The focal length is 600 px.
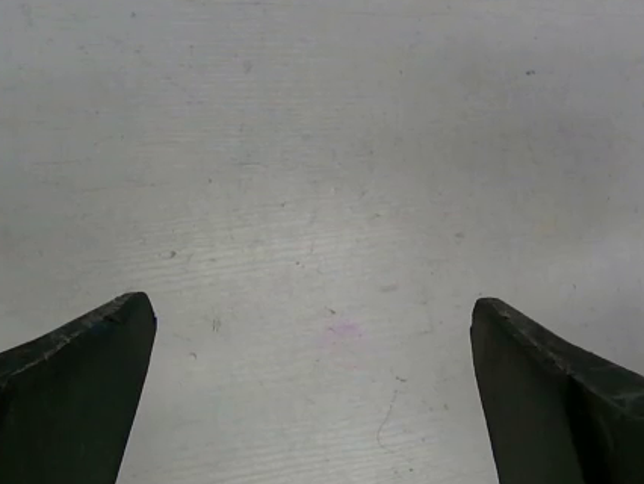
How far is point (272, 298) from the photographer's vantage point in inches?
13.09

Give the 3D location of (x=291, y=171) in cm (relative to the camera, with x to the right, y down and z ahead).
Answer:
(-1.8, -4.1, 34.6)

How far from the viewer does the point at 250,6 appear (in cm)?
35.5

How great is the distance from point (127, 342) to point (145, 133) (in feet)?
0.706

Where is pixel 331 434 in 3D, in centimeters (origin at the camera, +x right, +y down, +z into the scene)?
(0.6, 10.7, 32.9)

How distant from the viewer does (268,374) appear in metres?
0.325

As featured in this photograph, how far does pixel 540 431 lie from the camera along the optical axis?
0.100 metres

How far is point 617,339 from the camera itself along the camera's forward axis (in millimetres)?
389

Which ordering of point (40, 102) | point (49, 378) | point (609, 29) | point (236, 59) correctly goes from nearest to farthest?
point (49, 378)
point (40, 102)
point (236, 59)
point (609, 29)

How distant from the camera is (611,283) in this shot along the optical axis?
39.5 centimetres

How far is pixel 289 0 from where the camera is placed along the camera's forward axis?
0.363 metres

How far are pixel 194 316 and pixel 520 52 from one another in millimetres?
280

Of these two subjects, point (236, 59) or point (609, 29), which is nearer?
point (236, 59)

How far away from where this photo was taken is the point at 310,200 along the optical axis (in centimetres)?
34.7

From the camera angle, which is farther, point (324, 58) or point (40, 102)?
point (324, 58)

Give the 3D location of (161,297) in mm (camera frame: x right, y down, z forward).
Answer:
(-85, 29, 316)

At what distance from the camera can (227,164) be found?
13.27 inches

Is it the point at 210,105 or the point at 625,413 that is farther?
the point at 210,105

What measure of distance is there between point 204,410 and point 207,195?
4.56 inches

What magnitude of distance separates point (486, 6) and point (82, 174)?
11.14 inches

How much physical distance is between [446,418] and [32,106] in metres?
0.289

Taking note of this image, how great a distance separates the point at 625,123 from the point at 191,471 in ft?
1.206

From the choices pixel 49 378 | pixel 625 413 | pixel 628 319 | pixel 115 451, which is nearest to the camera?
pixel 625 413
